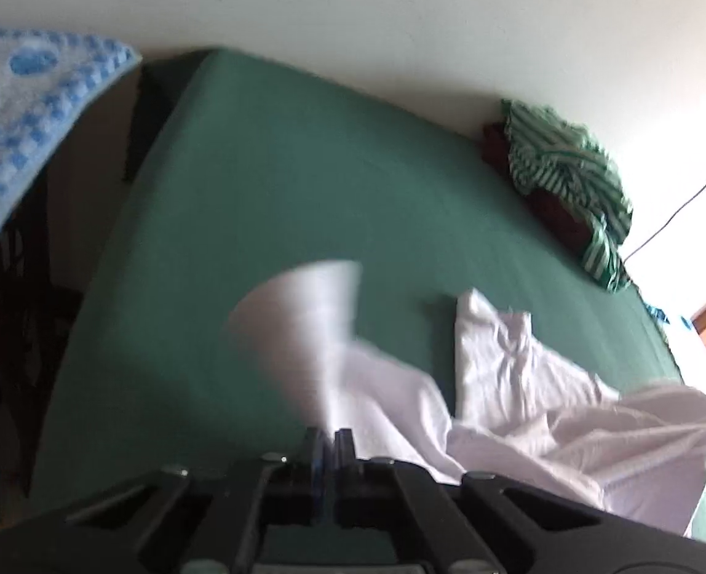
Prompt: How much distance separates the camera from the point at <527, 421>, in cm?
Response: 32.2 cm

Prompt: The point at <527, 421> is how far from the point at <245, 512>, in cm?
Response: 29.7 cm

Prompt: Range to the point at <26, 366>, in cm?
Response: 66.5 cm

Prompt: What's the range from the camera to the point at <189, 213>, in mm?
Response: 356 mm

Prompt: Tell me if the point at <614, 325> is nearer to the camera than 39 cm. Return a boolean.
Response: false

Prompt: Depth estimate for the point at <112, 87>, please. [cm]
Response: 63.9 cm

